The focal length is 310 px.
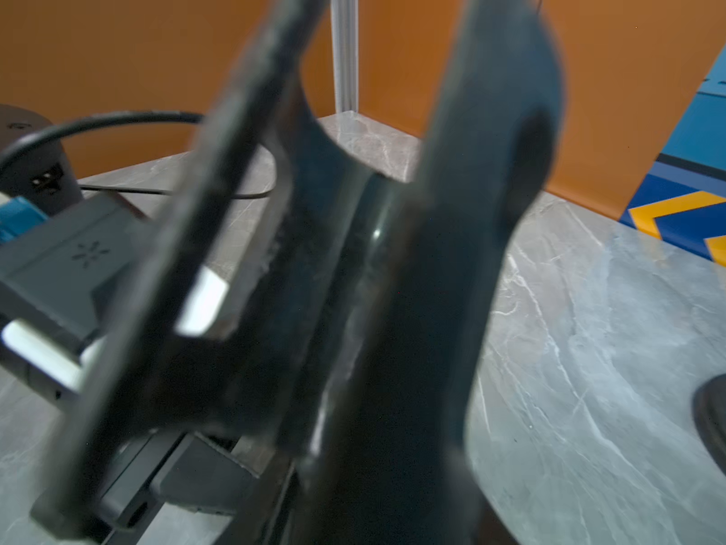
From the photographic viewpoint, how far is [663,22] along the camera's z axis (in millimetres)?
326

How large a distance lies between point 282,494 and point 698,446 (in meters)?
0.292

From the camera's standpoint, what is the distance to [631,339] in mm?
271

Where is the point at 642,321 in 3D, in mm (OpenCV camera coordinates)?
(264, 43, 285)

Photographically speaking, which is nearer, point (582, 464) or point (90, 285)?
point (90, 285)

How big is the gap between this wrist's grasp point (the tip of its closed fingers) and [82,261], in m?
0.085

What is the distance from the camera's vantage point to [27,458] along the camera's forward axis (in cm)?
20.6

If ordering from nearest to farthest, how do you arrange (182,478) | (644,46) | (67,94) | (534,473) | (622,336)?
(182,478)
(534,473)
(622,336)
(644,46)
(67,94)

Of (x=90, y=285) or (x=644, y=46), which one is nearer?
(x=90, y=285)

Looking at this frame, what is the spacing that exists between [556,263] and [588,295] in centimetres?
4.8

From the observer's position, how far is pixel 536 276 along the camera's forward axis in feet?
1.075

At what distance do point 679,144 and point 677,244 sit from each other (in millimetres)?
121

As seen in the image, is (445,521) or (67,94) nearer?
(445,521)

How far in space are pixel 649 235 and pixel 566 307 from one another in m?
0.242

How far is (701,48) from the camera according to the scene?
1.029ft

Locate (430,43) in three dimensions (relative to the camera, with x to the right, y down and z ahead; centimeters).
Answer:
(12.3, -38.8, 54.5)

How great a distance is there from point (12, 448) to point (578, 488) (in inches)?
14.60

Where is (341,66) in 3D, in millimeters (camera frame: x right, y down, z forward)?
(-50, -450, 709)

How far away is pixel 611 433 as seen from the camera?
215 mm

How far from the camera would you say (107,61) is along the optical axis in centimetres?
47.0

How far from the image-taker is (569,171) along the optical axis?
459 mm

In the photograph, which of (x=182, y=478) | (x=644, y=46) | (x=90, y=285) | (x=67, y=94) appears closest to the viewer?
(x=90, y=285)

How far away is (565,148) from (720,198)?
17.9 centimetres

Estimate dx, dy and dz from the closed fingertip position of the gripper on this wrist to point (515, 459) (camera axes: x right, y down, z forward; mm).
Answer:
(100, 67, 108)

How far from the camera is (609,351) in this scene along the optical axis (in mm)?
263

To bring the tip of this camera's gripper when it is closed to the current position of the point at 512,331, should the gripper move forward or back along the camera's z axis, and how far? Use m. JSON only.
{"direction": "forward", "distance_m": 0.181}

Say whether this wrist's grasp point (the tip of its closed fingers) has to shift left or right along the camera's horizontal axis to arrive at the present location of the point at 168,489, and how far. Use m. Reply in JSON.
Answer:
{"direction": "left", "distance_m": 0.070}
